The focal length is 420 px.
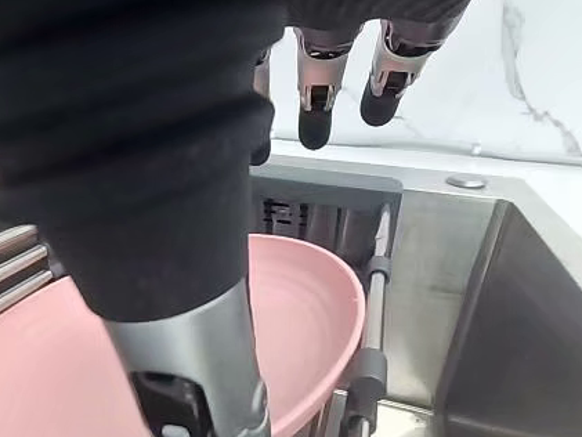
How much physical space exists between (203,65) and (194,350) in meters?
0.041

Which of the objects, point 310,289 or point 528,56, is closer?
point 310,289

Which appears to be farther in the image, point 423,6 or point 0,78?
point 423,6

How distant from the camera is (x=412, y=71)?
0.509 feet

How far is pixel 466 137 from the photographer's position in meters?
0.454

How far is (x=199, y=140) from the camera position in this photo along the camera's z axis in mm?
51

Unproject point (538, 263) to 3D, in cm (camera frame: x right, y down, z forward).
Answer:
(13.2, 2.5, 23.7)

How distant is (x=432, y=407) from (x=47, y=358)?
0.302 m

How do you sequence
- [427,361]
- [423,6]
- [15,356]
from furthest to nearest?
1. [427,361]
2. [15,356]
3. [423,6]

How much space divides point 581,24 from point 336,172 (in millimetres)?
284

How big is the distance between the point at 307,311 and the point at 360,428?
0.098 meters

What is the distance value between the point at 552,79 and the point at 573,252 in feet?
0.897

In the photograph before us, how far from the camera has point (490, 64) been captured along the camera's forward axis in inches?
17.29

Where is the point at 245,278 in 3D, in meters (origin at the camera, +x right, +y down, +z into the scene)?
(-0.008, 0.010, 0.069)

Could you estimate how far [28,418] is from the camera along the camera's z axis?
0.175 metres

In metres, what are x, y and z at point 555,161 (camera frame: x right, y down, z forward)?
(0.256, -0.054, 0.445)

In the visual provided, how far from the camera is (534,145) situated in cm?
44.5

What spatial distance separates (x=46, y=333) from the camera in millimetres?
218

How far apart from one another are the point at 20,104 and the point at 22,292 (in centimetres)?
24.7

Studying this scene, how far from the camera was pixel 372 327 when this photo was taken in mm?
169

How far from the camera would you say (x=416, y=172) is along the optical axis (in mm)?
340

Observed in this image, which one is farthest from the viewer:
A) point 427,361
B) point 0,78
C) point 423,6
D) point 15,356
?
point 427,361
